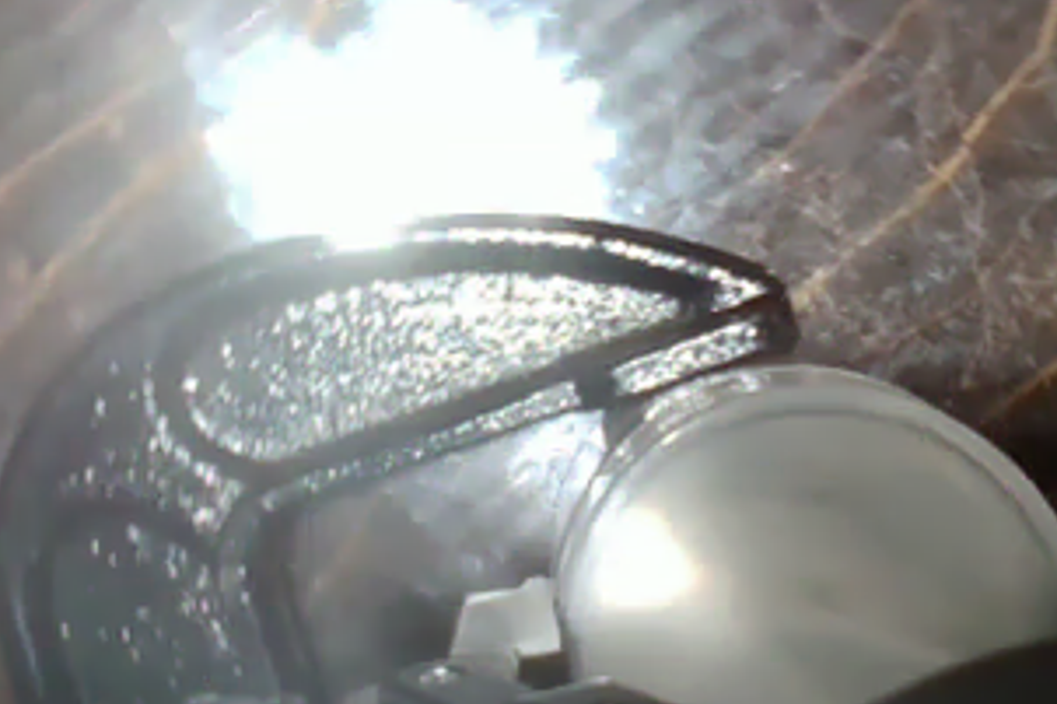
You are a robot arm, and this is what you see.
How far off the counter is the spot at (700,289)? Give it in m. 0.018 m
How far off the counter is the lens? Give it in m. 0.272 m
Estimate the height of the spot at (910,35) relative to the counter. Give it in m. 0.000 m
